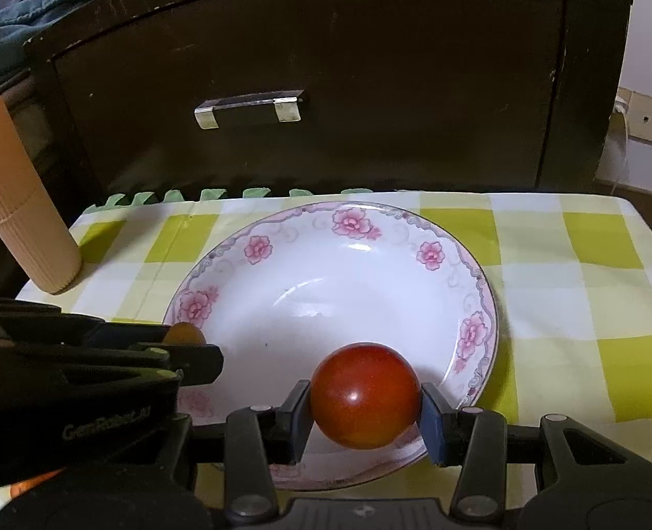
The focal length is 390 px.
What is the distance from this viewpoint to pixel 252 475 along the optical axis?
0.064 metres

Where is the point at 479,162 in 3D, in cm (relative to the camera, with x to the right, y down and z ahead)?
(11.4, -8.0, 27.0)

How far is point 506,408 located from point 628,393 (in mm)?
75

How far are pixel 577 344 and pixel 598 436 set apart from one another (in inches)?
5.59

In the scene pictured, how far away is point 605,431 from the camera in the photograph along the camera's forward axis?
0.144m

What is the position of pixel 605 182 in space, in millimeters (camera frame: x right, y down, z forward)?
(528, -174, 588)

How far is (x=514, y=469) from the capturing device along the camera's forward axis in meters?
0.146

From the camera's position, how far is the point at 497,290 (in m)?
0.219

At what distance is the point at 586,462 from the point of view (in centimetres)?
6.3

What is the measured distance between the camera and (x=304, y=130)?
29.2 centimetres

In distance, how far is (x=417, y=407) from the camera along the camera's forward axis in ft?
0.396

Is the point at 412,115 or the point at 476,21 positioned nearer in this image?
the point at 476,21

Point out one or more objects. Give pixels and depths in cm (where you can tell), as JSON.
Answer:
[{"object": "metal handle", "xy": [249, 107], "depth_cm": 26.9}, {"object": "red tomato", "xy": [366, 395], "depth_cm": 11.5}, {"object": "ribbed peach-coloured tube", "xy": [13, 195]}]

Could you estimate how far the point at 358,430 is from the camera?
0.373 ft

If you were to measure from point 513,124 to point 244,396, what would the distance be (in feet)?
0.821

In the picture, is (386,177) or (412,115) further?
(386,177)

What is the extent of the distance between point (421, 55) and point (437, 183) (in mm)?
105

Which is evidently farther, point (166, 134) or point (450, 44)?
point (166, 134)
